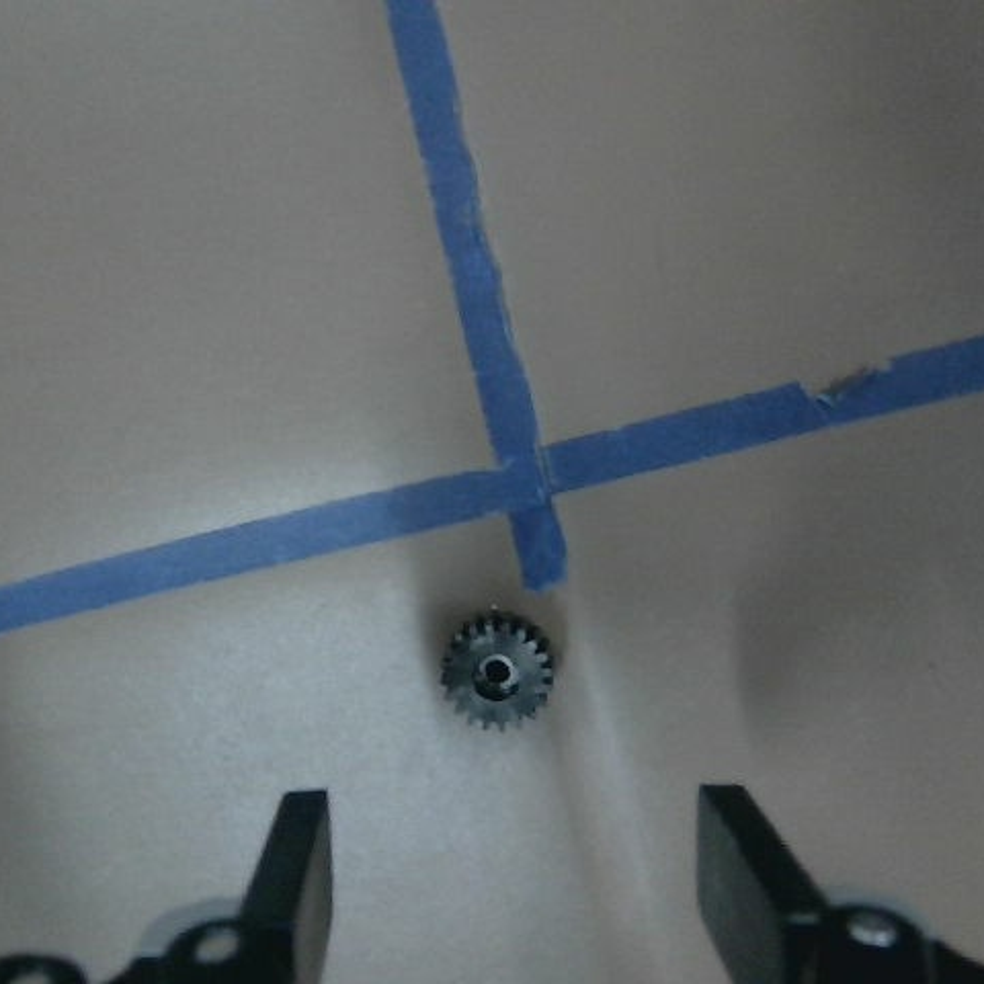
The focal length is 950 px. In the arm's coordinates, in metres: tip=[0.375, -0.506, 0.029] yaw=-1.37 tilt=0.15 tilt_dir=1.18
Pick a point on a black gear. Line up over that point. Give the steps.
Black gear: pixel (499, 671)
Going straight down, the gripper lands at: (521, 768)
Error right in the picture ≈ -0.004 m
Error up in the picture ≈ 0.021 m
Picture right, in the arm's axes = (cos(yaw), sin(yaw)) = (cos(-1.37), sin(-1.37)) = (0.199, -0.980)
Picture up, in the arm's axes = (-sin(yaw), cos(yaw)) = (0.980, 0.199)
Move = error right * picture right + error up * picture up = -0.004 * (0.199, -0.980) + 0.021 * (0.980, 0.199) = (0.020, 0.008) m
Target = tip + move = (0.375, -0.506) + (0.020, 0.008) = (0.395, -0.498) m
Distance to move = sqrt(0.020^2 + 0.008^2) = 0.022 m
Already lined up (within 0.02 m)? 0.022 >= 0.02, so no
